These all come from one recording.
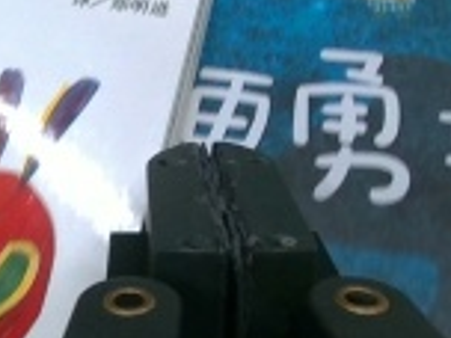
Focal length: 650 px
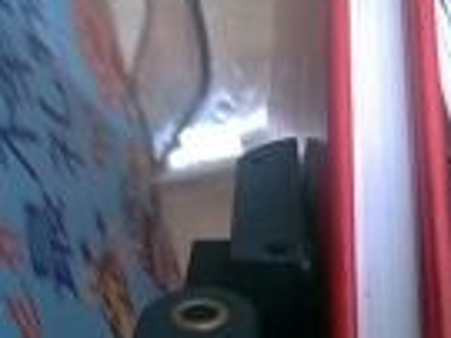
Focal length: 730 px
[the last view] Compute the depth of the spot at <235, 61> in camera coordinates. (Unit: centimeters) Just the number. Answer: 35.4
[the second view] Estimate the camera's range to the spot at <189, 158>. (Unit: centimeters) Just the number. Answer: 33.7
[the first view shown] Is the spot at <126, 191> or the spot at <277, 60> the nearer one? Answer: spot at <126, 191>
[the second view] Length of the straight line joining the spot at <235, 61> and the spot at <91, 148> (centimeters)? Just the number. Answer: 13.6
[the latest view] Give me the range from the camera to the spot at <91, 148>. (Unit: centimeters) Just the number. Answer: 23.5
